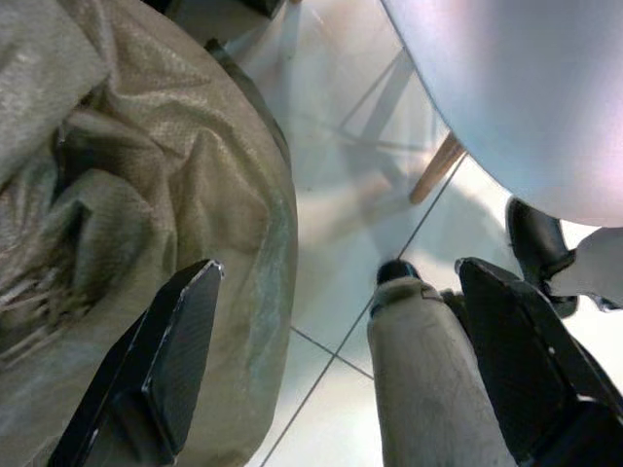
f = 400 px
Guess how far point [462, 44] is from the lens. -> Close to 19.8 centimetres.
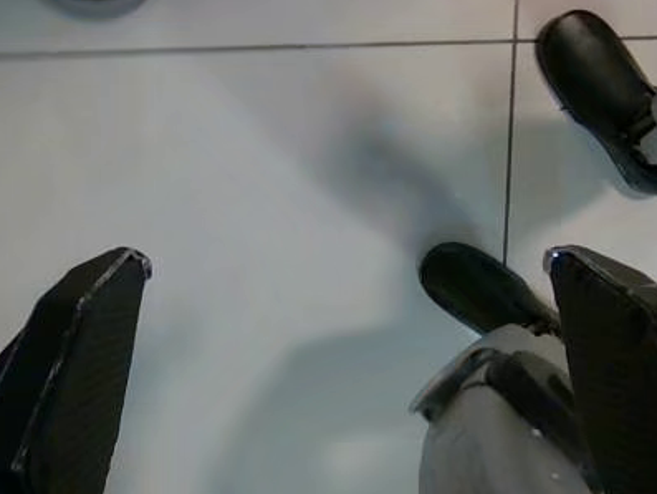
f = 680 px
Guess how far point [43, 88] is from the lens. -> Close to 59.7 centimetres.
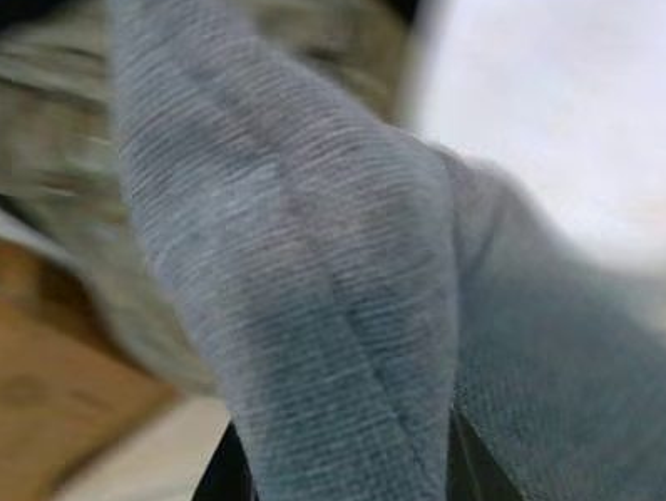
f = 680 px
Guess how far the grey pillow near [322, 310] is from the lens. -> Close to 6.8 centimetres.
